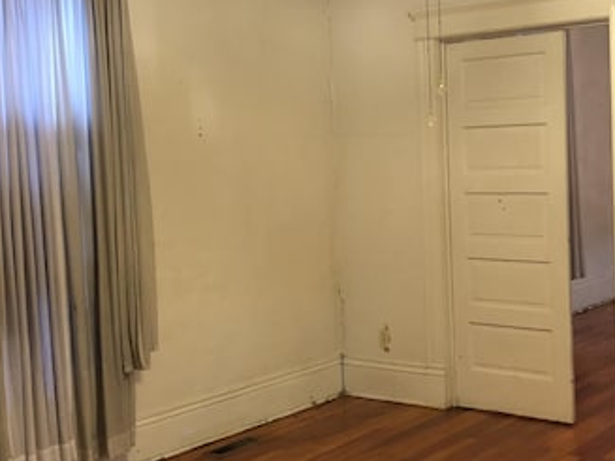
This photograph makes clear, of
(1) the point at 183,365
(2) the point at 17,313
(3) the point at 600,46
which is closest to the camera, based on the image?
(2) the point at 17,313

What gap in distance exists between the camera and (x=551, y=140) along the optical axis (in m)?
4.59

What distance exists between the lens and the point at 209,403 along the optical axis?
15.5 ft

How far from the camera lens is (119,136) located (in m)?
4.13

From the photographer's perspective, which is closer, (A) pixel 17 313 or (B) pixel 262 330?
(A) pixel 17 313

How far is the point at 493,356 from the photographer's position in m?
4.91

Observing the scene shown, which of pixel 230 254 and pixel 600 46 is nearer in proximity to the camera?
pixel 230 254

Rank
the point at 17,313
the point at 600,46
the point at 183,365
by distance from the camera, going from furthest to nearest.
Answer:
the point at 600,46 → the point at 183,365 → the point at 17,313

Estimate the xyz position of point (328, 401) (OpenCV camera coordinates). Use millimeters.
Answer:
(119, 951, 5339)

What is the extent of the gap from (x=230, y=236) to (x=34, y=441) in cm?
140

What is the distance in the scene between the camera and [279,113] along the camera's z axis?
5062 millimetres

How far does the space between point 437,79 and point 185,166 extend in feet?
4.58

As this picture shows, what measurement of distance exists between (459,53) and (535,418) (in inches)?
75.0

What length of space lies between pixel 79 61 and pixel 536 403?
8.91ft

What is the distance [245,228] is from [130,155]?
895 millimetres

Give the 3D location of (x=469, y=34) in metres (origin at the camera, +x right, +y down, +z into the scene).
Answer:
(0.83, -1.01, 4.82)

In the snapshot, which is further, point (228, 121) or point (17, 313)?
point (228, 121)

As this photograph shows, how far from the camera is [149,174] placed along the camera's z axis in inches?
174

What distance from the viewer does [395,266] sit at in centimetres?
518

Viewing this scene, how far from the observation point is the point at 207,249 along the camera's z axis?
15.4ft

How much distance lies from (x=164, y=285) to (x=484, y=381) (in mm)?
1730

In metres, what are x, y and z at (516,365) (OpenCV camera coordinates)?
(1.07, 0.69, 4.83)

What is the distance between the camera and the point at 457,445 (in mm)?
4432
